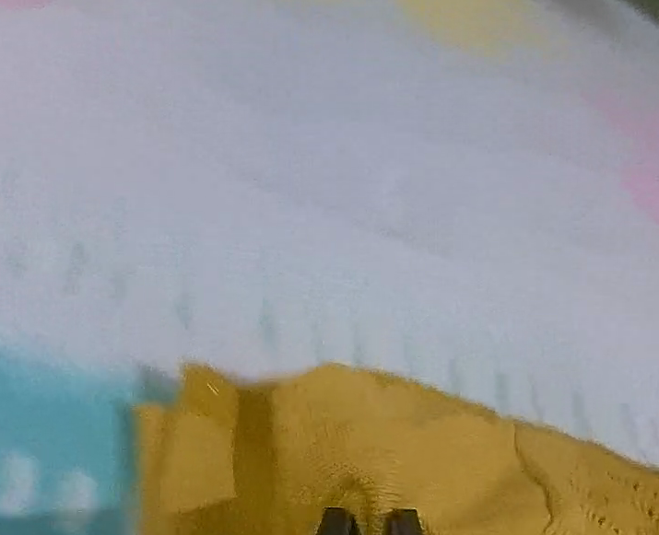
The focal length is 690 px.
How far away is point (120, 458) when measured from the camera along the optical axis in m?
0.172

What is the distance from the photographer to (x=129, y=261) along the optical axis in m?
0.221

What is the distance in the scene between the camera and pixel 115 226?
0.750 feet

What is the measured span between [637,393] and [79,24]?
31.3 centimetres

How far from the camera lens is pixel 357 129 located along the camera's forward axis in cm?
33.0

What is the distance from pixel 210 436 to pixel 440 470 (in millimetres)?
60

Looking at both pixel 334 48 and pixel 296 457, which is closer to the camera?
pixel 296 457

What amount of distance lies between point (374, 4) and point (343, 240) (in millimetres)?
250

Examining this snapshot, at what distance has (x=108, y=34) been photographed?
12.15 inches

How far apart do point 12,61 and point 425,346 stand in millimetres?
213

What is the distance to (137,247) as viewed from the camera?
22.6 cm

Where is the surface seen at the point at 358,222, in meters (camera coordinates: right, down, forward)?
(0.012, -0.019, 0.282)

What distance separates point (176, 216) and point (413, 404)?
0.110m

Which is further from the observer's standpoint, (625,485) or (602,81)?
(602,81)

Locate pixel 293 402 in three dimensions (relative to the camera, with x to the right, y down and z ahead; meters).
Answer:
(-0.009, 0.034, 0.174)

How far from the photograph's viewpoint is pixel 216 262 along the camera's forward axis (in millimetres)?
236

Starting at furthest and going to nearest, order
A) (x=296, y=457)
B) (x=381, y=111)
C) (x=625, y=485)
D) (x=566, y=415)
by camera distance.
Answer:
(x=381, y=111), (x=566, y=415), (x=625, y=485), (x=296, y=457)

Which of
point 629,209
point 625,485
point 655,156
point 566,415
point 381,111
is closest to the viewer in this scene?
point 625,485

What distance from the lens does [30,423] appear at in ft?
0.553

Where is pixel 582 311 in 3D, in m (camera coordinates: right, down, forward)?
(0.117, 0.019, 0.304)

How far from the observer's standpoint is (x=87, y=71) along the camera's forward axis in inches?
11.10

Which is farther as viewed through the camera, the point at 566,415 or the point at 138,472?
the point at 566,415
